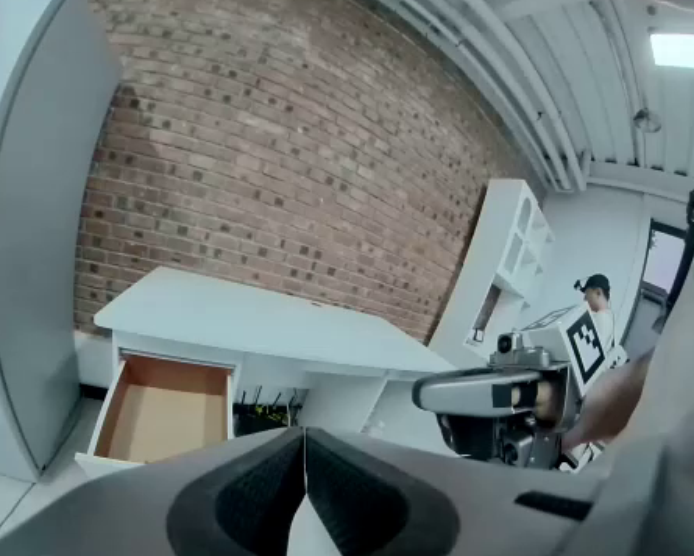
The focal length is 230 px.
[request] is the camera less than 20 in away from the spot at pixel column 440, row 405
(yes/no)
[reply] yes
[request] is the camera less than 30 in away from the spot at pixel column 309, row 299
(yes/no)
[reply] no
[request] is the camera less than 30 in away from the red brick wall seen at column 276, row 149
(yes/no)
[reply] no
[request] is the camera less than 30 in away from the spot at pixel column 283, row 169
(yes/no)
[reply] no
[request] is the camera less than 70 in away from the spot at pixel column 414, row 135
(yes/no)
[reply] yes
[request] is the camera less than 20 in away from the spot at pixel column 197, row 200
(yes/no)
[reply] no
